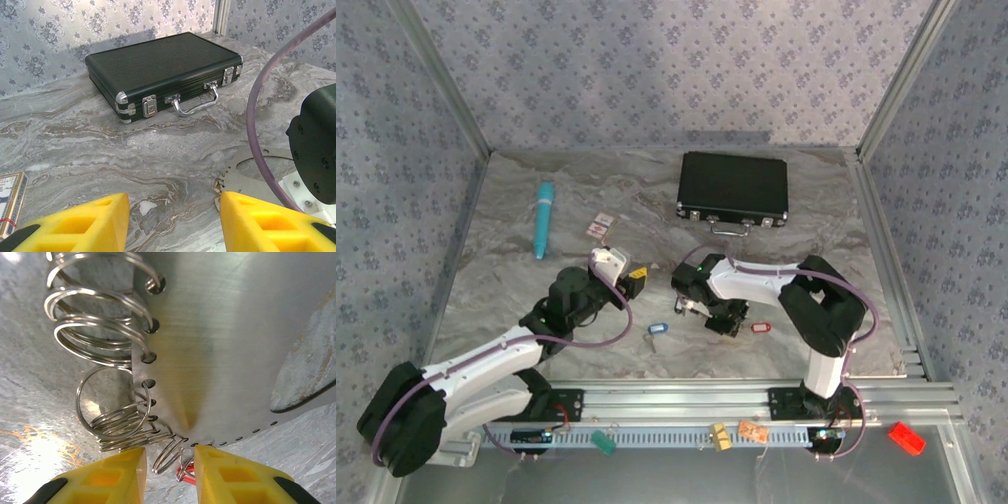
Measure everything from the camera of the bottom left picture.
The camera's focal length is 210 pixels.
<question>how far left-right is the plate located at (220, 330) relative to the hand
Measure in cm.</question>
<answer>1.3 to the right</answer>
